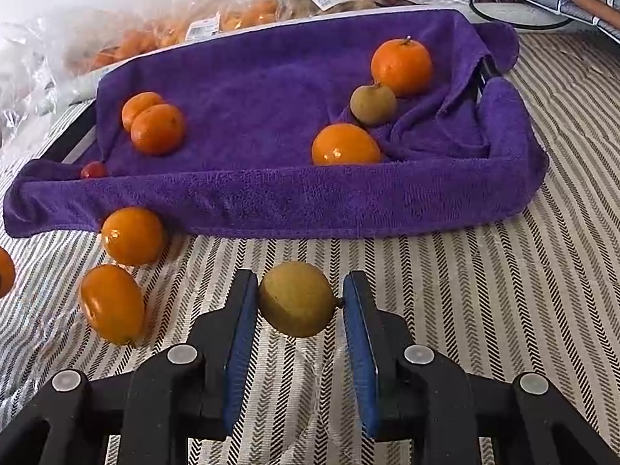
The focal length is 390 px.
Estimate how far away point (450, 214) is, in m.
0.16
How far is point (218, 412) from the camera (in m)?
0.07
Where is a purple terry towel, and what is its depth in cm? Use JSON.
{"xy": [293, 196], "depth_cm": 17.3}
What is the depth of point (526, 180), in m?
0.15
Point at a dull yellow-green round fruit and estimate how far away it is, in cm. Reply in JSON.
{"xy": [298, 299], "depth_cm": 11.2}
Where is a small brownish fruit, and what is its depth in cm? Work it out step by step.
Pixel: (373, 102)
Opposite edges: (358, 87), (387, 120)
Span in pixels = sqrt((387 - 358)**2 + (120 - 87)**2) = 44 px
Actual span ~ 2.7 cm
Depth = focal length * actual span / span in pixels = 390 * 2.7 / 44 = 23.9 cm
